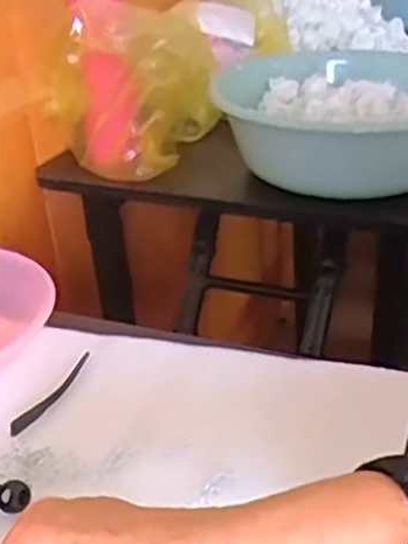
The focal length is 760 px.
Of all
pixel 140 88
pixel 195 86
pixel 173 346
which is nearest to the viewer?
pixel 173 346

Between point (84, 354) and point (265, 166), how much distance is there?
0.350m

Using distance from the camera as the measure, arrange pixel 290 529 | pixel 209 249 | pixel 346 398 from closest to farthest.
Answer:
pixel 290 529
pixel 346 398
pixel 209 249

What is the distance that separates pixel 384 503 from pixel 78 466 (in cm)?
22.5

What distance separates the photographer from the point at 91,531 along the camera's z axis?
25.5 centimetres

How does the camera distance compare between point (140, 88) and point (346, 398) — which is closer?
point (346, 398)

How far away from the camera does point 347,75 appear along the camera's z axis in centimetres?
90.1

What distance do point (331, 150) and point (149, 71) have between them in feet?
0.647

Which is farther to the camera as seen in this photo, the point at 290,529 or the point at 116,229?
the point at 116,229

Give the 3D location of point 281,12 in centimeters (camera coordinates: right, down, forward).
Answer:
(10.2, -33.7, 101.2)

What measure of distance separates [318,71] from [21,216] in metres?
0.386

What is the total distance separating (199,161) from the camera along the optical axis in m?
0.923

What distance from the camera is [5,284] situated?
0.609 meters

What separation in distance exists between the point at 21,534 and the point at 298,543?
93 mm

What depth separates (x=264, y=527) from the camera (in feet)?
0.852

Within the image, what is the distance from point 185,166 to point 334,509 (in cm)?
69.6

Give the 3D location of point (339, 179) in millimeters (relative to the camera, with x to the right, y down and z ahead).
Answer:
(140, -95, 783)

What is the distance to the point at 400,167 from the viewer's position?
2.499ft

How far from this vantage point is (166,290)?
125.4 cm

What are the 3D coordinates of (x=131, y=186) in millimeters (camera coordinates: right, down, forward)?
(-79, -94, 861)

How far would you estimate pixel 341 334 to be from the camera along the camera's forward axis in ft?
6.228

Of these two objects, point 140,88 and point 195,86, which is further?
point 195,86

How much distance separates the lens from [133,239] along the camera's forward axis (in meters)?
1.251
